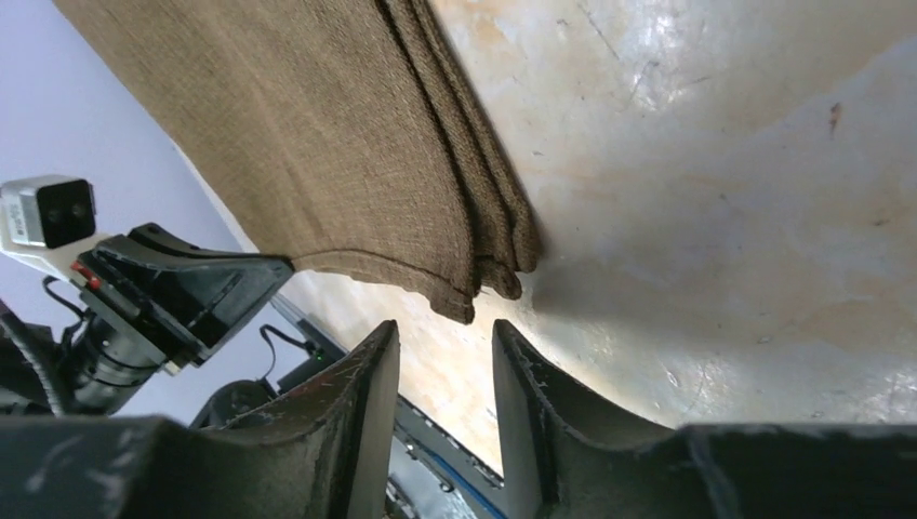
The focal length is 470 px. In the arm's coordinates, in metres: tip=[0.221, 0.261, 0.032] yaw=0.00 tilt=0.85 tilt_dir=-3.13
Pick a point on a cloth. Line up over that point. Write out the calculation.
Cloth: at (307, 94)
Going straight down, the gripper lands at: (454, 320)
Offset right in the image ≈ -0.083 m
Offset up in the image ≈ 0.041 m
Image right, in the arm's axes = (cos(yaw), sin(yaw)) = (cos(0.00), sin(0.00)) = (1.000, 0.000)
Image up, in the arm's axes = (-sin(yaw), cos(yaw)) = (0.000, 1.000)
Move = offset right · image right + offset up · image up = -0.083 · (1.000, 0.000) + 0.041 · (0.000, 1.000) = (-0.083, 0.041) m
New position = tip + move = (0.221, 0.261) + (-0.083, 0.041) = (0.138, 0.302) m
Length of the move = √((-0.083)² + 0.041²) = 0.093 m
Lined up already (within 0.02 m)? 0.093 ≥ 0.02, so no
